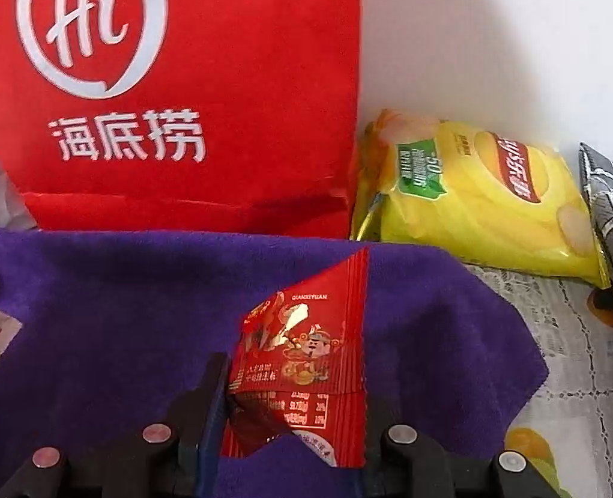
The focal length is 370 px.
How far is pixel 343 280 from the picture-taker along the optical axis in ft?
0.31

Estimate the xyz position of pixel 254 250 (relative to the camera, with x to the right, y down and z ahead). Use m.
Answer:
(-0.025, 0.001, 0.179)

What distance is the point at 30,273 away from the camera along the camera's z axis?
0.20 metres

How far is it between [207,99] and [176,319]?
0.11 m

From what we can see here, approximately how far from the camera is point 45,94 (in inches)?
5.47

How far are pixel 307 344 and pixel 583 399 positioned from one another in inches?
6.95

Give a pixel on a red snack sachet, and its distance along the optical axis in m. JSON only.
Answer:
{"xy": [308, 348], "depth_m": 0.085}

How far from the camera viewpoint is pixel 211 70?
5.00 inches

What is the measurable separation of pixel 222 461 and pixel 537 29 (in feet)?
1.09

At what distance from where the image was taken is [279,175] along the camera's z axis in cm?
16.0

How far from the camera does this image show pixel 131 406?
151mm

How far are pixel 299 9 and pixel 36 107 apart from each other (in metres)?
0.14

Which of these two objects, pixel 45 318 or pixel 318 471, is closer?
pixel 318 471

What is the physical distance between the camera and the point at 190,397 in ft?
0.28

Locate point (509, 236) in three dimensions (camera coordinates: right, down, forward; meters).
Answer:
(0.117, -0.009, 0.190)

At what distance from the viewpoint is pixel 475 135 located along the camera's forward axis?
0.22m

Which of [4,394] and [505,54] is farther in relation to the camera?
[505,54]

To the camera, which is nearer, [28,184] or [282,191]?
[282,191]
